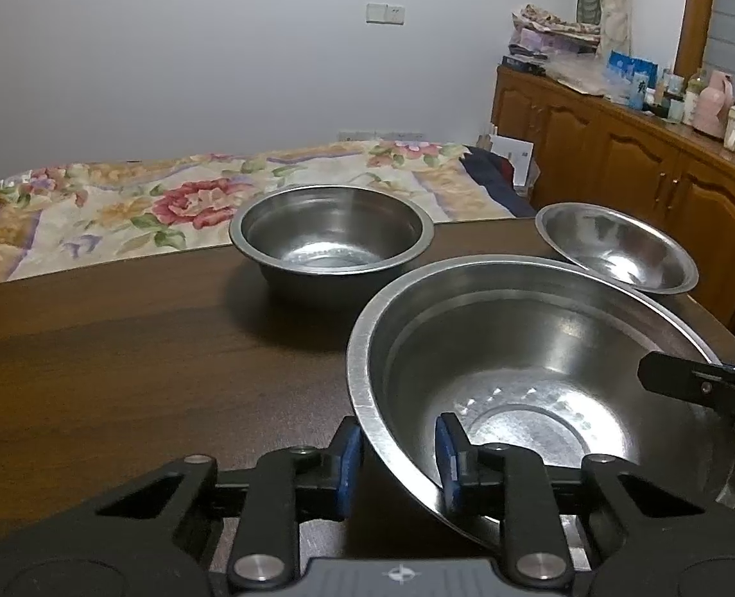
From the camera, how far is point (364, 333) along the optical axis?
0.188 metres

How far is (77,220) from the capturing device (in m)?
0.954

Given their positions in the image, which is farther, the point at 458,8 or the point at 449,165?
the point at 458,8

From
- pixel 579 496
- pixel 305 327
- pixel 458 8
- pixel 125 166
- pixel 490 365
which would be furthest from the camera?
pixel 458 8

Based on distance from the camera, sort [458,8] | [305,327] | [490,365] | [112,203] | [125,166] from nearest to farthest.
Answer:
[490,365]
[305,327]
[112,203]
[125,166]
[458,8]

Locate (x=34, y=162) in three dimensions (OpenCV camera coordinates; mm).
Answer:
(-1497, -615, 1687)

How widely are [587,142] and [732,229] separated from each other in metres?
0.691

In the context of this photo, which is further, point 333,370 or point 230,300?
point 230,300

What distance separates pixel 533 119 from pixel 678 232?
2.911ft

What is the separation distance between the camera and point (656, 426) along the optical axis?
191 millimetres

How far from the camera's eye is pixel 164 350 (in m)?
0.256

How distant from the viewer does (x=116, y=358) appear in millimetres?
248

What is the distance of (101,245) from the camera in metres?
0.867

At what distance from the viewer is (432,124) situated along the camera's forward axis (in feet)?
7.055

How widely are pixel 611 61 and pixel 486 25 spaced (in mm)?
610

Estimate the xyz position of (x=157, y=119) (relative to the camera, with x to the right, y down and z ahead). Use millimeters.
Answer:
(-898, -759, 1786)

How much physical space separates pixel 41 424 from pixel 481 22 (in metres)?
2.268

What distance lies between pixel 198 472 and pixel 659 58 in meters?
2.148

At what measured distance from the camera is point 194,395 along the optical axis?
0.231 metres

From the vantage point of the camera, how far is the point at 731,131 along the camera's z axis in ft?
3.636

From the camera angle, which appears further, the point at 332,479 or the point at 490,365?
the point at 490,365

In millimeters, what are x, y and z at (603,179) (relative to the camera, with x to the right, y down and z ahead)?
(820, -428, 1494)

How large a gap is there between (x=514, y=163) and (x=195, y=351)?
1943 millimetres
